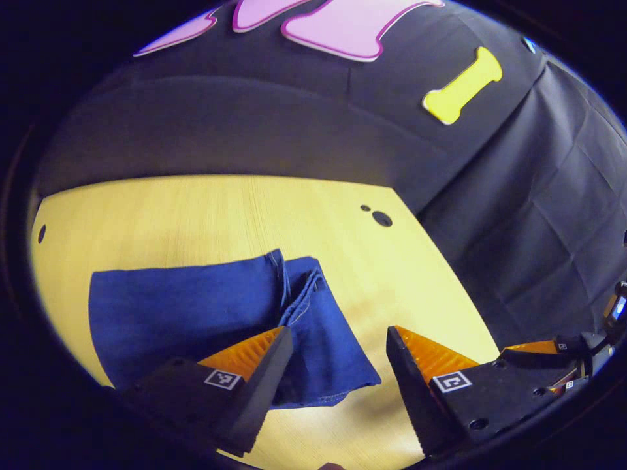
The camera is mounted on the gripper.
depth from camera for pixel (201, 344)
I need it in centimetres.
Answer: 16.9cm
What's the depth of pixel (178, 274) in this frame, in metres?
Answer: 0.211m
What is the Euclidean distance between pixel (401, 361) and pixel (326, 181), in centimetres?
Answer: 44.7cm
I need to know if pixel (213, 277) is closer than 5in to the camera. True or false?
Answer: False
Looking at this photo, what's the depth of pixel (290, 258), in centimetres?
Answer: 31.1cm
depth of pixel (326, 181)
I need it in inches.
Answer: 18.8in
